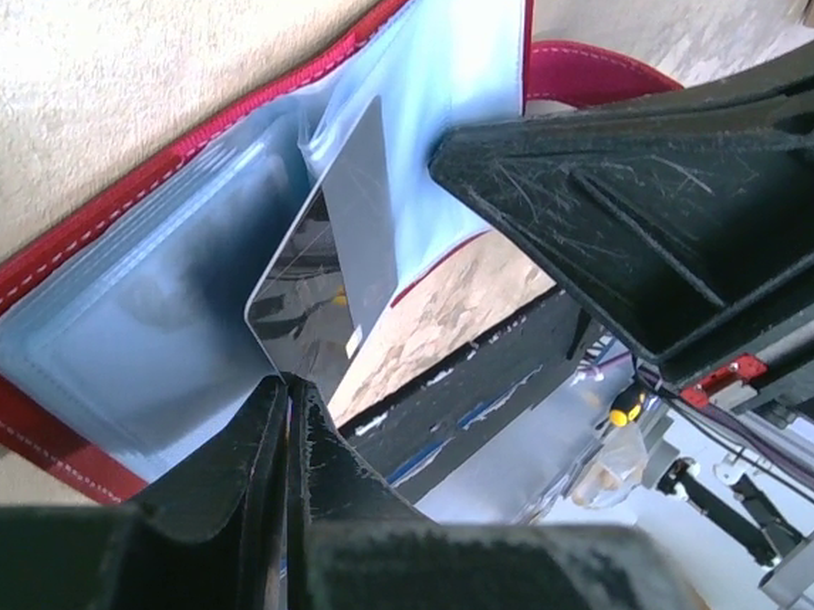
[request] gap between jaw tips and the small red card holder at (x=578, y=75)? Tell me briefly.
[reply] I'd put it at 12 centimeters.
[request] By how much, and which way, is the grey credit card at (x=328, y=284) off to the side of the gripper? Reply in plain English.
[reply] 1 centimeter right to line up with the grey credit card at (x=328, y=284).
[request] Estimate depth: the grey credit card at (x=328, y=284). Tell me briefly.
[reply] Approximately 14 centimeters.
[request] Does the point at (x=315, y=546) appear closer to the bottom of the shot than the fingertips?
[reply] Yes.
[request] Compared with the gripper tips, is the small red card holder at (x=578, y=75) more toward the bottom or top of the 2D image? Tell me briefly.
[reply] The small red card holder at (x=578, y=75) is closer to the top edge than the gripper tips.
